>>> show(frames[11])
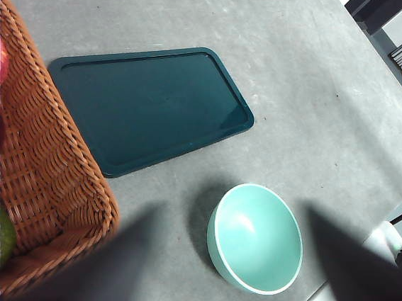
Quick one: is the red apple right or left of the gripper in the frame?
left

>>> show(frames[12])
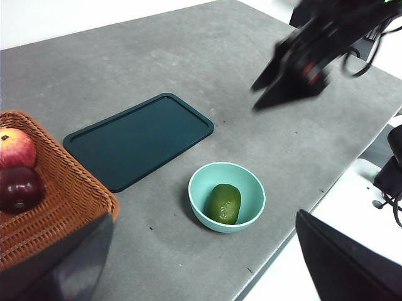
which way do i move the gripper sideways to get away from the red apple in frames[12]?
right

